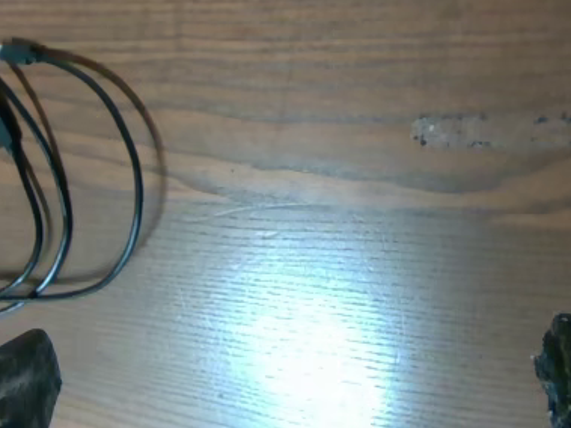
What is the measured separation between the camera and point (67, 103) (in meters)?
0.293

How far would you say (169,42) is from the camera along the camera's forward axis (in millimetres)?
266

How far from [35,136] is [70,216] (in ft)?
0.179

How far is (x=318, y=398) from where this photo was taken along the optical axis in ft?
0.981

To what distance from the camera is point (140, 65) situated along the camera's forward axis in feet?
0.898

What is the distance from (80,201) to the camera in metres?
0.309

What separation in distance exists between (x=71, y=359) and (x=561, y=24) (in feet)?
1.170

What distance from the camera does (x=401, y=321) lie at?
10.71 inches

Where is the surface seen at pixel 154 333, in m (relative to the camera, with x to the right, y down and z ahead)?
(-0.085, 0.077, 0.320)

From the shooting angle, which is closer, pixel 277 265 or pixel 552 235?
pixel 552 235

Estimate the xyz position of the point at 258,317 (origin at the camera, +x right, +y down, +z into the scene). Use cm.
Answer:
(-1.6, 6.1, 29.5)

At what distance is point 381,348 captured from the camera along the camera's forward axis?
27.9 cm

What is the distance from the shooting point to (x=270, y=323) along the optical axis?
0.967 feet

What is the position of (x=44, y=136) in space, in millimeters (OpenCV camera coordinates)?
(-151, -49, 303)

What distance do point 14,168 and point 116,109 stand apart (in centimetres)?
9.1

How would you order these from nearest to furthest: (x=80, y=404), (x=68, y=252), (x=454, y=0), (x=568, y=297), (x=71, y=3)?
(x=454, y=0) → (x=568, y=297) → (x=71, y=3) → (x=68, y=252) → (x=80, y=404)

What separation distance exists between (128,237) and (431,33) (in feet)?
0.690

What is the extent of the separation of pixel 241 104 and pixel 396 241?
111mm

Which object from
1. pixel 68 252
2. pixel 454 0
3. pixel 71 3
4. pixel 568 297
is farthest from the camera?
pixel 68 252

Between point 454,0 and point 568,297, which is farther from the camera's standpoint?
point 568,297

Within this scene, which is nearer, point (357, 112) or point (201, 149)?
point (357, 112)

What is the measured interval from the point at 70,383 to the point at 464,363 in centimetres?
26.8

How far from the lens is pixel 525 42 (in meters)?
0.220
